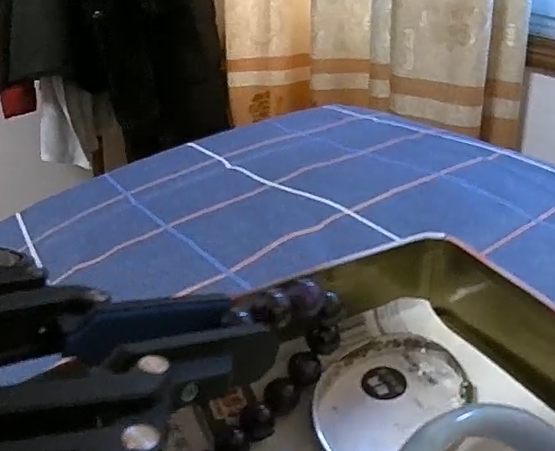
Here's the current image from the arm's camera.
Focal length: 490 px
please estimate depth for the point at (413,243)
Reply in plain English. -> It's 201 millimeters away.
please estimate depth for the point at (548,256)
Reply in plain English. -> It's 255 millimeters away.
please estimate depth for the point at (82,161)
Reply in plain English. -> It's 984 millimeters away.
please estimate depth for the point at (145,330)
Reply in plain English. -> It's 138 millimeters away.
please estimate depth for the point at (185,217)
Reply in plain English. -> It's 342 millimeters away.
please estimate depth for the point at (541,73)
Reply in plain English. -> It's 712 millimeters away.
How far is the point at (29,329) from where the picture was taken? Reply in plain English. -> About 124 millimeters.
